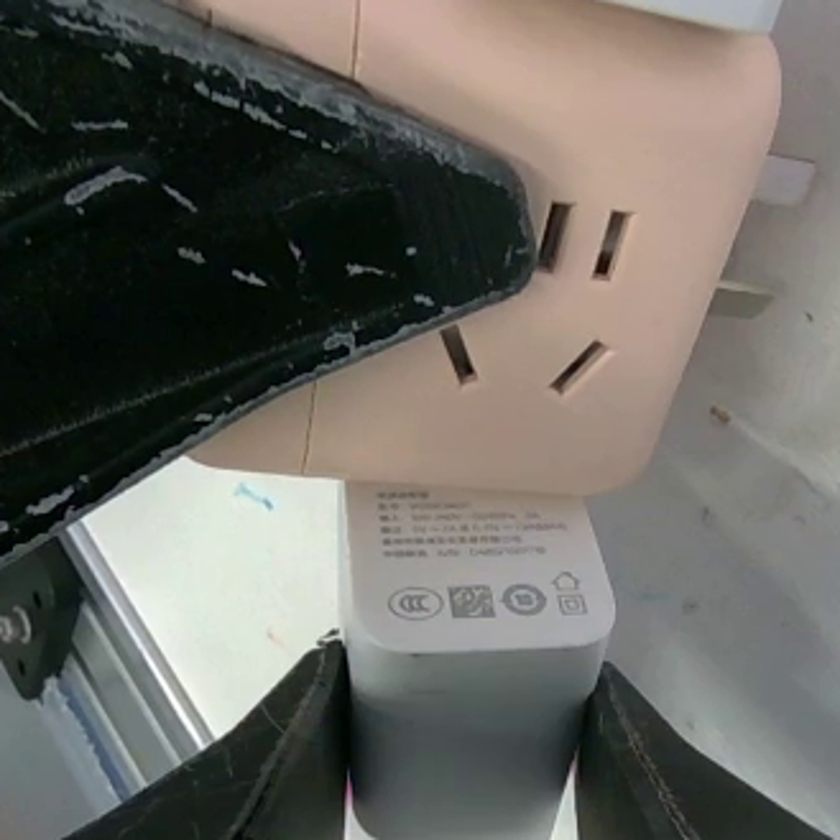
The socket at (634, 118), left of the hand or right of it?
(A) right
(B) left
A
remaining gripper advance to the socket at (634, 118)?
10 millimetres
